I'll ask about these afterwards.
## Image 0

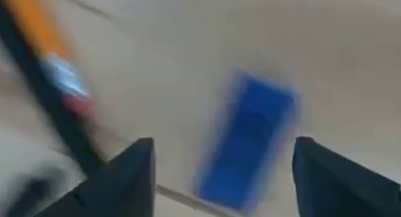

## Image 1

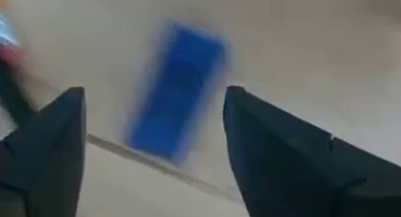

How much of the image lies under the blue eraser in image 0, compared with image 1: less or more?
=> less
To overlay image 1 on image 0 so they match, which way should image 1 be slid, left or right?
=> right
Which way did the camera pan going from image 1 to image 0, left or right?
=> left
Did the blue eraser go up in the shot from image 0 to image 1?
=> yes
